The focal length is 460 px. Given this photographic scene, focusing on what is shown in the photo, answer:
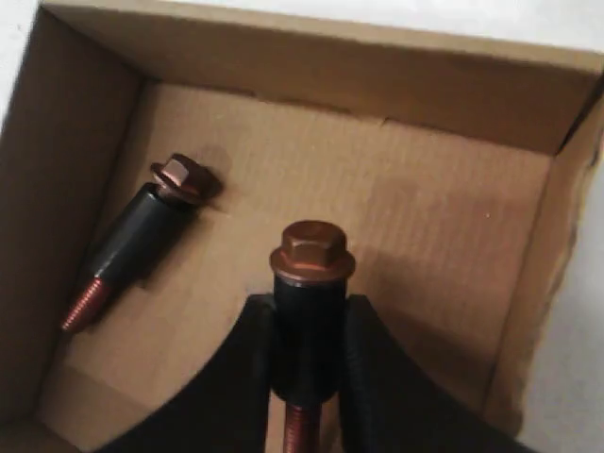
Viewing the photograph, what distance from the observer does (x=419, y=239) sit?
145mm

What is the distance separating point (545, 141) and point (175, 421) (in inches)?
4.71

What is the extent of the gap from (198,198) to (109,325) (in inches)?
2.45

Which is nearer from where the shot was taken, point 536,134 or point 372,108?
point 536,134

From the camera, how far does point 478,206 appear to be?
5.53 inches

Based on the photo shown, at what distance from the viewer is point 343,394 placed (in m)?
0.09

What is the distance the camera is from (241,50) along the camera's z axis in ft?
0.45

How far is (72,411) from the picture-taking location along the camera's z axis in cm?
17.6

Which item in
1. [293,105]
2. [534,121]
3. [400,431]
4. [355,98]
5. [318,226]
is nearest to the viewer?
[400,431]

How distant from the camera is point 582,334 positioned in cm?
12.9

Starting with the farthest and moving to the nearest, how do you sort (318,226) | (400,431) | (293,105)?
(293,105)
(318,226)
(400,431)

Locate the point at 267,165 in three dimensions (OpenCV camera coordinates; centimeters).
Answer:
(-1.4, -1.4, 16.8)

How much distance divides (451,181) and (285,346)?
0.253ft

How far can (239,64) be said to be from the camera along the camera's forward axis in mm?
150

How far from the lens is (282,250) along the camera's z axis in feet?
0.33

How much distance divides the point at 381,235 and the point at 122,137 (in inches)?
4.64

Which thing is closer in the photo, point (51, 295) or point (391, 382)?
point (391, 382)

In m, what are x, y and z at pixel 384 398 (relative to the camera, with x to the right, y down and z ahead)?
(0.012, 0.031, 0.074)

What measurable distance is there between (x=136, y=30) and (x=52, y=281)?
101 millimetres

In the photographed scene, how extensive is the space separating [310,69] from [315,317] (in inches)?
2.95

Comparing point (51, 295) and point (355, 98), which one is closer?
point (355, 98)

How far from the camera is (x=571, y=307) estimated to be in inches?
5.16

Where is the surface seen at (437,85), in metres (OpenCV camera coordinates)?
(0.034, -0.031, 0.121)
